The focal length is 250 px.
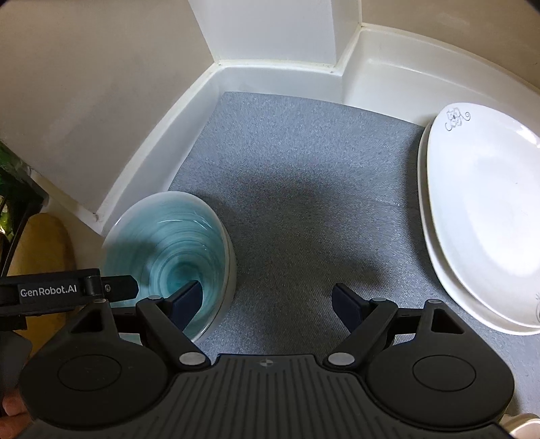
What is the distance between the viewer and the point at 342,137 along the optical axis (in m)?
0.218

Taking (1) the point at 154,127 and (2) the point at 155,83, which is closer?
(2) the point at 155,83

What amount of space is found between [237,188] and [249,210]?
0.027m

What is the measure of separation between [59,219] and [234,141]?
287 millimetres

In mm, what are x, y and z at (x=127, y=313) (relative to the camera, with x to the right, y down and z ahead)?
(-53, 33, 80)

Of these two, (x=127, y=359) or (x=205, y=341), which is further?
(x=205, y=341)

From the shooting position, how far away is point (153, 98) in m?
0.192

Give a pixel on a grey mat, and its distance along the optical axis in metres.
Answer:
(304, 189), 0.205 metres

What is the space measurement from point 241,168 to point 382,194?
127mm

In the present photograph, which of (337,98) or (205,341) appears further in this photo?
(337,98)

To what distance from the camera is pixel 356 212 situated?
18.7cm

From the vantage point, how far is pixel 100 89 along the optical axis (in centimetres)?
14.1

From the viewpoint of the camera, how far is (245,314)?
0.576ft

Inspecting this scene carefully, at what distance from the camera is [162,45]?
171mm

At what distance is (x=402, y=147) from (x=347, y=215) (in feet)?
0.299

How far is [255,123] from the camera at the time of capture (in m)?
0.246

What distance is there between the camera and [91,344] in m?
0.052

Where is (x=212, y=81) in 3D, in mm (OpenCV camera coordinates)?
(-62, -159, 241)
